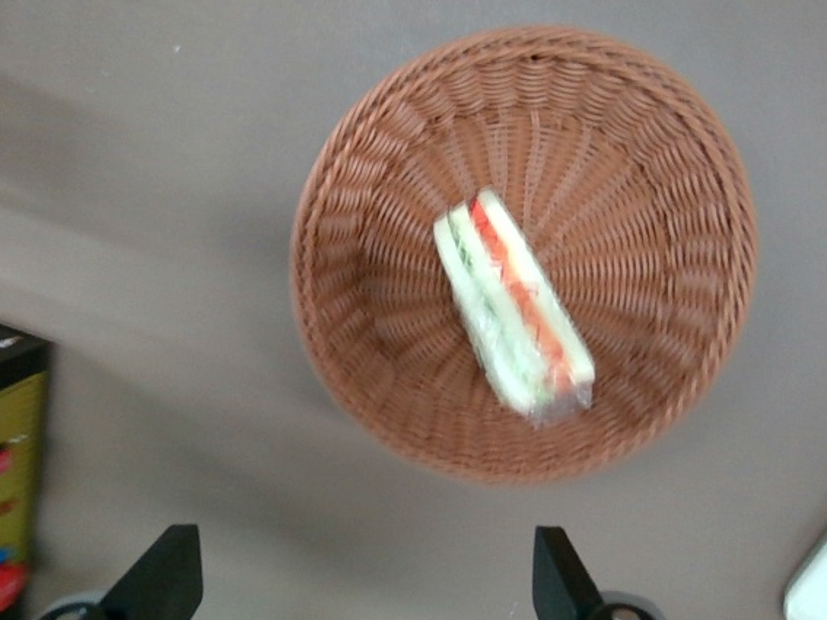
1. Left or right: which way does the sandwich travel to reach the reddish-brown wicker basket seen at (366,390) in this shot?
left
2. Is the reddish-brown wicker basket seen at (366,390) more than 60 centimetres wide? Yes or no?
no
